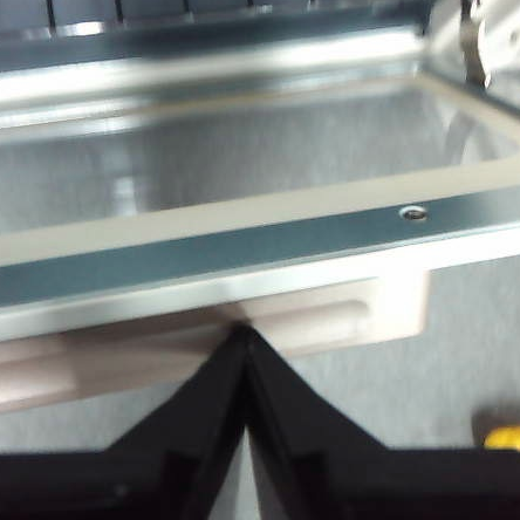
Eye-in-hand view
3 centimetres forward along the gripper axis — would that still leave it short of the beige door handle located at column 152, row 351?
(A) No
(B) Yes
A
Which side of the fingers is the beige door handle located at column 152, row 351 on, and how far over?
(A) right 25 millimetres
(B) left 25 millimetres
B
